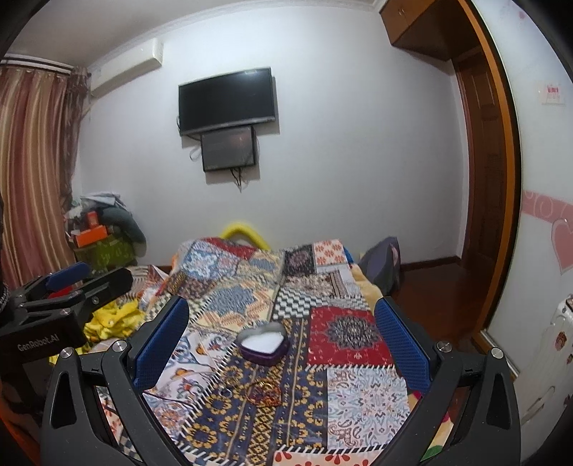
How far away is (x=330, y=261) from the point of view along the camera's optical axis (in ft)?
2.89

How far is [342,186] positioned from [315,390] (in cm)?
149.0

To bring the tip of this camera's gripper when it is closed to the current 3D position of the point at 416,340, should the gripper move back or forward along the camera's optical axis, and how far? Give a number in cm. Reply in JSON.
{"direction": "back", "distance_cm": 5.6}

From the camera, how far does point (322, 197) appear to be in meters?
1.60

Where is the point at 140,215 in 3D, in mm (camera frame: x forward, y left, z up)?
(1672, 1222, 187)

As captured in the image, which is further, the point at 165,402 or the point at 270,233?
the point at 270,233

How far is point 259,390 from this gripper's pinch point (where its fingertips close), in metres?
0.26

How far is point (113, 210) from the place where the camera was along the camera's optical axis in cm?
143.6

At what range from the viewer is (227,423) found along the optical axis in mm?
221

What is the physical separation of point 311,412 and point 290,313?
0.28 metres

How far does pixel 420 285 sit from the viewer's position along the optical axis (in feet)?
5.03

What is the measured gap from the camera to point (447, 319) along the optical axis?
1093 millimetres

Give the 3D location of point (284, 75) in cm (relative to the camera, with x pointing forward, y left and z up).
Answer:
(133.4, -4.3, 120.9)

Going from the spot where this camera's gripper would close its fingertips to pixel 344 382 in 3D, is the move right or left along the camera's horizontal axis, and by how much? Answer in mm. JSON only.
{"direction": "right", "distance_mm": 98}

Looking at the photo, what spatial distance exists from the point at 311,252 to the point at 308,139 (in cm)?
94.1

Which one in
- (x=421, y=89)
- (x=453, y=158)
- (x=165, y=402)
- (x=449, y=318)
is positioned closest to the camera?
(x=165, y=402)

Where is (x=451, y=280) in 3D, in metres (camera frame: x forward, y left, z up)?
(1.480, -1.516, -0.383)

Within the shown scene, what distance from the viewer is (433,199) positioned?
155.9cm

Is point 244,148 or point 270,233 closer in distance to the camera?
point 244,148

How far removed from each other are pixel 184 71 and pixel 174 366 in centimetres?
197.6

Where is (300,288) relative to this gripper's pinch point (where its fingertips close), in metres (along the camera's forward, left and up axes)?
(0.606, -0.070, -0.136)

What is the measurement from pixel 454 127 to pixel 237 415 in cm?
235.8

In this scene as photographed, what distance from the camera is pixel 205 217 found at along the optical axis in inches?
65.63

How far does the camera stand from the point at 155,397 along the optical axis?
23.9 centimetres

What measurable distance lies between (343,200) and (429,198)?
81.3 cm

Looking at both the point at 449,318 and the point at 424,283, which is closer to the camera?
the point at 449,318

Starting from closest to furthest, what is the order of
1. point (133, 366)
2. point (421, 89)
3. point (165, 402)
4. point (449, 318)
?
1. point (133, 366)
2. point (165, 402)
3. point (449, 318)
4. point (421, 89)
